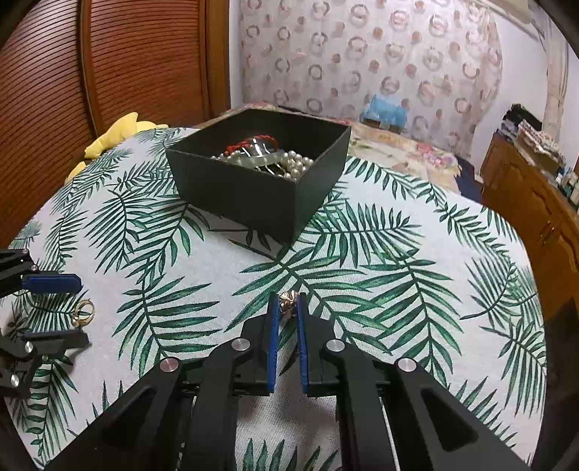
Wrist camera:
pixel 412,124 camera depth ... 1.577 m
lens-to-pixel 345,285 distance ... 0.150 m
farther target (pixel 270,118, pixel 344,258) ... pixel 270,118
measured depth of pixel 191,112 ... 1.093 m
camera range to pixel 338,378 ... 0.067 m
